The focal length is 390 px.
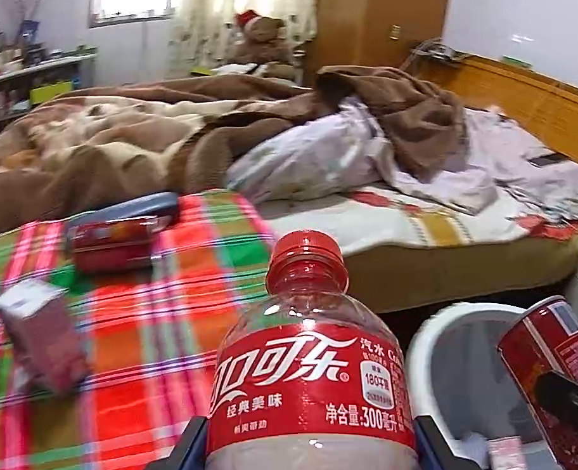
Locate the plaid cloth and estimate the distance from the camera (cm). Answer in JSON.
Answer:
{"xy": [1, 448], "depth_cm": 18.0}

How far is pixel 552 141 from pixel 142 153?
1.440 meters

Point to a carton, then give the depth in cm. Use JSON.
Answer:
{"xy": [43, 333], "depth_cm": 20.8}

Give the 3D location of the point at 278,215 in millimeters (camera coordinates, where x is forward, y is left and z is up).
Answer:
(727, 19, 36)

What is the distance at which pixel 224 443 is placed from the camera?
8.6cm

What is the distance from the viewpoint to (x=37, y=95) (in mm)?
1840

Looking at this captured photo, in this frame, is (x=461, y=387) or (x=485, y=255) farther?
(x=485, y=255)

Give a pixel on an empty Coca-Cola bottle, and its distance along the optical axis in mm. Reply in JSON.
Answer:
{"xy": [312, 448], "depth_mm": 77}

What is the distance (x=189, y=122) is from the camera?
0.906 metres

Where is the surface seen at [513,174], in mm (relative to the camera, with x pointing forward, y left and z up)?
(1072, -687, 222)

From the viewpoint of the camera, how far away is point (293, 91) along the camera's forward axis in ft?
4.734

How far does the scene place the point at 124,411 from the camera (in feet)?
0.737

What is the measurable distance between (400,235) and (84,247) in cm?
56.2

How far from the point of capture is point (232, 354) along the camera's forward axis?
105 mm

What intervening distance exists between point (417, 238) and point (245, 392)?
69.4 centimetres

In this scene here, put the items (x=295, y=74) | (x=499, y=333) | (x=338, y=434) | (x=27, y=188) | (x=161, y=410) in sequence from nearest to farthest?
(x=338, y=434)
(x=161, y=410)
(x=499, y=333)
(x=27, y=188)
(x=295, y=74)

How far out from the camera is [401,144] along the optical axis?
0.966 m

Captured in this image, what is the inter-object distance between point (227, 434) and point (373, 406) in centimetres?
3.7

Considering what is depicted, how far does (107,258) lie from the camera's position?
1.120 ft

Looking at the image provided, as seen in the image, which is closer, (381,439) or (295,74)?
(381,439)
